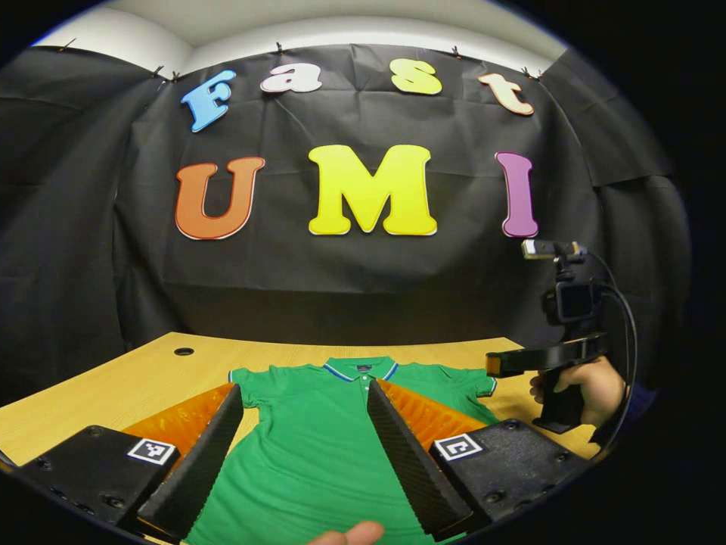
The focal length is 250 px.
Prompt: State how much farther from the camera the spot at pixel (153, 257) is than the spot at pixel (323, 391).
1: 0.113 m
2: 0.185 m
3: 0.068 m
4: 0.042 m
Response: 1: 0.113 m

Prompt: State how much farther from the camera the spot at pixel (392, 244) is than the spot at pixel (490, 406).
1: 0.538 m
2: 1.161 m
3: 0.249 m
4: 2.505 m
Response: 3: 0.249 m

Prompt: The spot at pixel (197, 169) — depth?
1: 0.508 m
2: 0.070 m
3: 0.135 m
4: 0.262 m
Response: 1: 0.508 m

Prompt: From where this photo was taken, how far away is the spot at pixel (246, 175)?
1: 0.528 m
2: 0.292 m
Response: 1: 0.528 m

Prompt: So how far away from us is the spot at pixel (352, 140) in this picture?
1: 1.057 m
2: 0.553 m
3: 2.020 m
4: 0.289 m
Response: 2: 0.553 m

